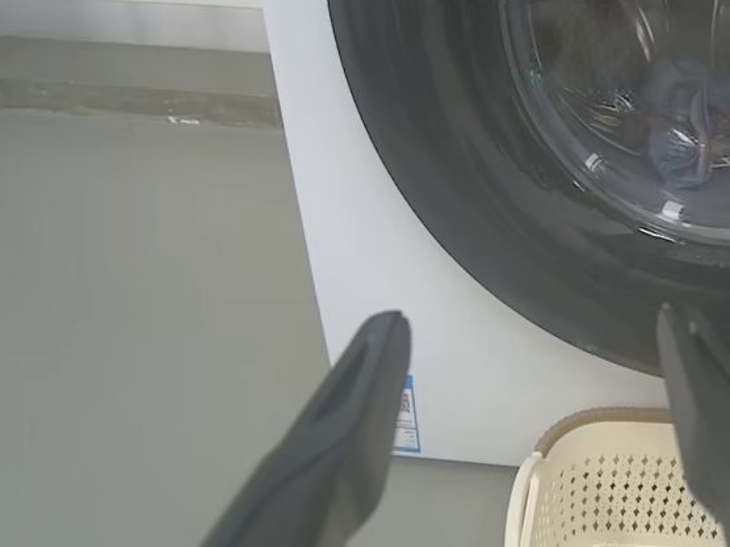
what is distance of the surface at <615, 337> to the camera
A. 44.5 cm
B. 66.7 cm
A

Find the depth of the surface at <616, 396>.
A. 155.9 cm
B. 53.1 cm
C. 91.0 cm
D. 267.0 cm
B

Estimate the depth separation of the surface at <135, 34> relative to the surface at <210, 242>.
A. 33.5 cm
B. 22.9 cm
A

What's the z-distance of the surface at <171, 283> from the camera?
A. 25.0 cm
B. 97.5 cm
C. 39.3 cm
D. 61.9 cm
B

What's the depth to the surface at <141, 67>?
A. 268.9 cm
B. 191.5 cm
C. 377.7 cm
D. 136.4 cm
D

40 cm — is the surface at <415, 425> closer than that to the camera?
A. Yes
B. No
B

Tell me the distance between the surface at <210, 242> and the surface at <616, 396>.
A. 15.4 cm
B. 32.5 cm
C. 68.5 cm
C

